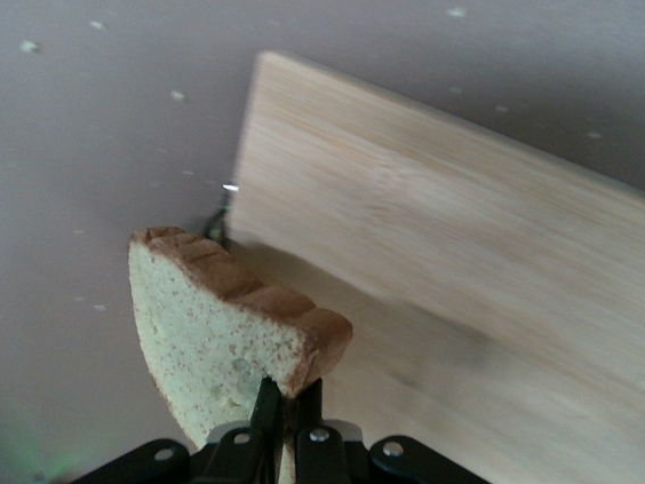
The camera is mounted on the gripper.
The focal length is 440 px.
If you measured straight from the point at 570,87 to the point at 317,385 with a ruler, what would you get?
~12.7 cm.
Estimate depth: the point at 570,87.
~13.9 cm.
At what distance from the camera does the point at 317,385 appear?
~15.1 cm.
